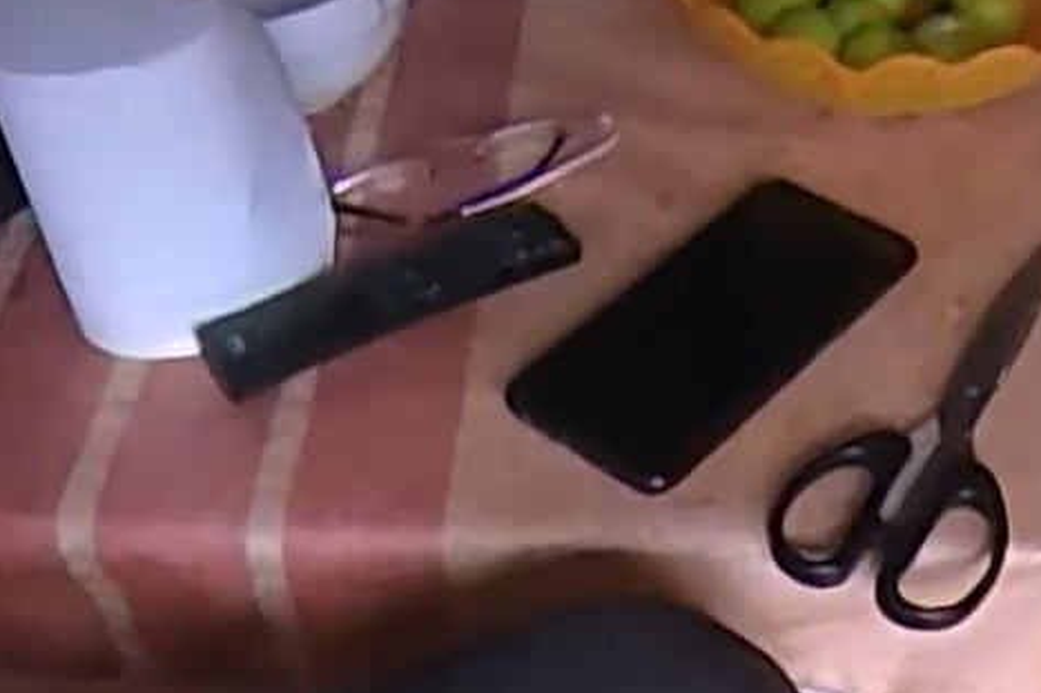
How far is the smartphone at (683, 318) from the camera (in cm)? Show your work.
Edge pixels: (571, 451), (845, 206)
True size across the line of sight ~ 13.7 cm
Size in pixels = sqrt((845 - 571)**2 + (451 - 206)**2) = 368 px
Focal length ~ 1620 px
Depth = focal length * true size / size in pixels = 1620 * 13.7 / 368 = 60.3 cm
